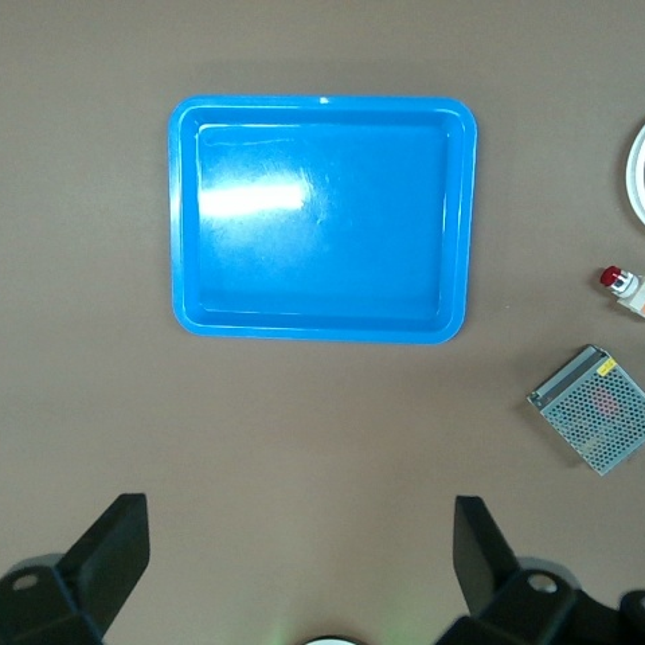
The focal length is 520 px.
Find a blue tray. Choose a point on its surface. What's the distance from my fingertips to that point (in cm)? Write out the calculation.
Where the fingertips would meet: at (300, 525), depth ≈ 16.4 cm
Blue tray: at (320, 328), depth ≈ 60.5 cm
Forward = object depth - fingertip depth = 60.5 - 16.4 = 44.1 cm
Right of the fingertips ≈ -0.5 cm
Down from the fingertips ≈ -6.2 cm
Straight-line distance = sqrt(forward^2 + right^2 + down^2) = sqrt(44.1^2 + (-0.5)^2 + (-6.2)^2) = 44.5 cm
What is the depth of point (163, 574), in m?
0.696
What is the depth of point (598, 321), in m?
0.606
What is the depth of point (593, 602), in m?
0.108
